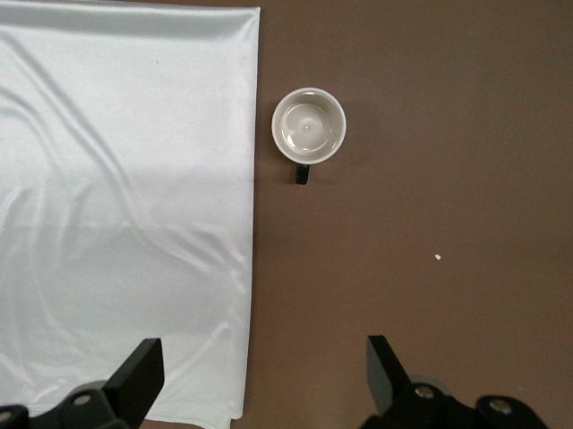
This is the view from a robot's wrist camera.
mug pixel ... (309, 124)
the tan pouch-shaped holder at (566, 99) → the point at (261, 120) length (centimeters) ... not in view
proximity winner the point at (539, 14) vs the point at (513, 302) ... point at (539, 14)
